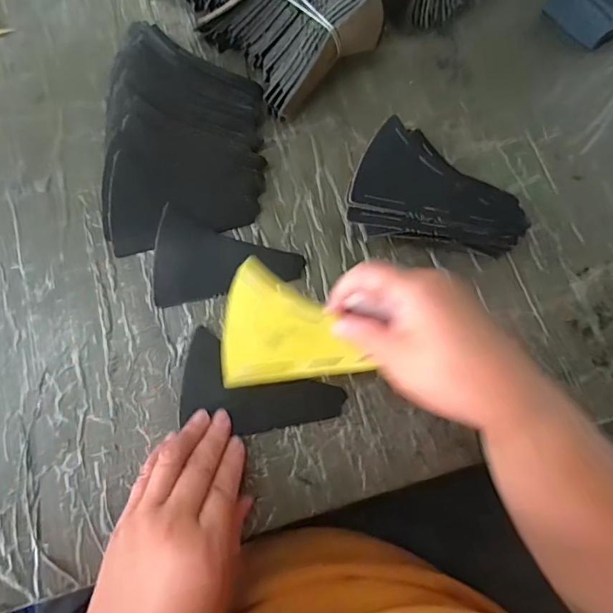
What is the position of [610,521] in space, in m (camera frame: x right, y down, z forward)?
(0.163, 0.114, 0.313)

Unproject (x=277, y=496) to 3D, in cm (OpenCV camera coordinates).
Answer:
(-2.5, 13.2, 36.7)

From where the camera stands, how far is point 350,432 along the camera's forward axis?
1.261 ft

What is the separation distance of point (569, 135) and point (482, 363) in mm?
305

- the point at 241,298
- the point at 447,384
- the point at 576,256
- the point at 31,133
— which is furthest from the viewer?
the point at 576,256

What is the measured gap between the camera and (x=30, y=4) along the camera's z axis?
39.7cm

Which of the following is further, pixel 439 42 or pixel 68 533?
pixel 439 42

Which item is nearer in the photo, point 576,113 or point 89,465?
point 89,465

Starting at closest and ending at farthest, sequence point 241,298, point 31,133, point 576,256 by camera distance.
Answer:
point 241,298, point 31,133, point 576,256

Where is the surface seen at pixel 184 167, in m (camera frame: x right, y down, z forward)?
(-0.104, -0.118, 0.377)

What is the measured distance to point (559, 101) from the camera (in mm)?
473

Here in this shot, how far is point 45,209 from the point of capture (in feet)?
1.221

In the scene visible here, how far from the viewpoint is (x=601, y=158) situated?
0.467m

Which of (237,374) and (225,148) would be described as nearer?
(237,374)

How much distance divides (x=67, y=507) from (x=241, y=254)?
224mm

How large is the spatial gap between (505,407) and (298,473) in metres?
0.157

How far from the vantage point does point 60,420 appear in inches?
13.69

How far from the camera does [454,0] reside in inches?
17.64

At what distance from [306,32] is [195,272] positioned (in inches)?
9.09

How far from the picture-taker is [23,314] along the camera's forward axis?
35.5 cm

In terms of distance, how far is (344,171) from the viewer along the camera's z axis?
0.424 m

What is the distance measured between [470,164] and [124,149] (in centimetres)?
30.8

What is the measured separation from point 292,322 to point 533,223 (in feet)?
0.828
